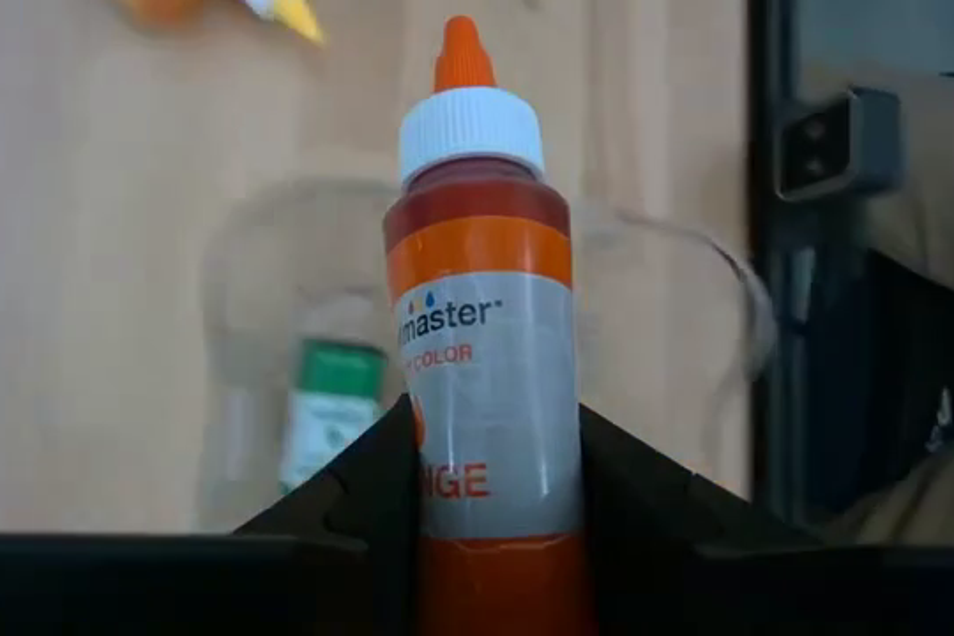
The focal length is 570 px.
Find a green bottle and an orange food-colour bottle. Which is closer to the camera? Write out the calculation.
Green bottle: pixel (327, 407), depth ≈ 23.4 cm
Orange food-colour bottle: pixel (483, 354), depth ≈ 7.9 cm
Compare the depths: 7.9 < 23.4
Closer: orange food-colour bottle
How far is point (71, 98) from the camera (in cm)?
25.9
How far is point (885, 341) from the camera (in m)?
0.652
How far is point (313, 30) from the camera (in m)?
0.261
